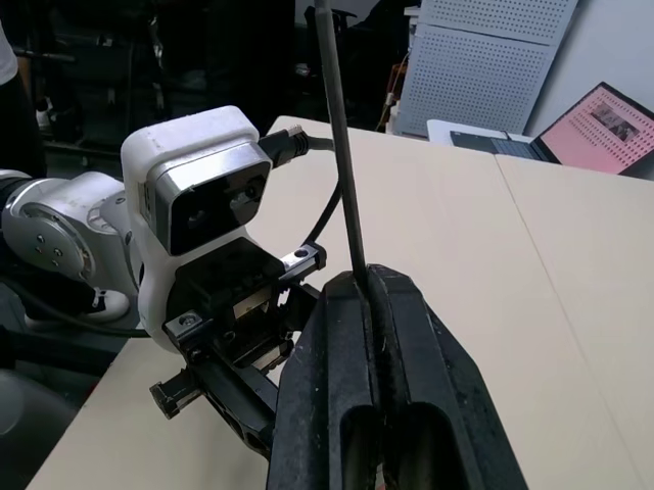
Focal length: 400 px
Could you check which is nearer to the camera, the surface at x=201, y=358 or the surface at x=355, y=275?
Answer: the surface at x=355, y=275
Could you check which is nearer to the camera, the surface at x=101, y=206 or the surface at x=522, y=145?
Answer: the surface at x=101, y=206
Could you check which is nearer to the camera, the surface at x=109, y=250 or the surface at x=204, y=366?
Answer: the surface at x=204, y=366
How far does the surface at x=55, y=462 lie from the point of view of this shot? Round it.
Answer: approximately 24cm
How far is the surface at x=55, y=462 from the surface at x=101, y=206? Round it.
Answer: approximately 16cm
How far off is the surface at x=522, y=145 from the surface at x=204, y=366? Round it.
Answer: approximately 113cm
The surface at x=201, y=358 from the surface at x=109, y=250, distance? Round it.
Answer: approximately 10cm
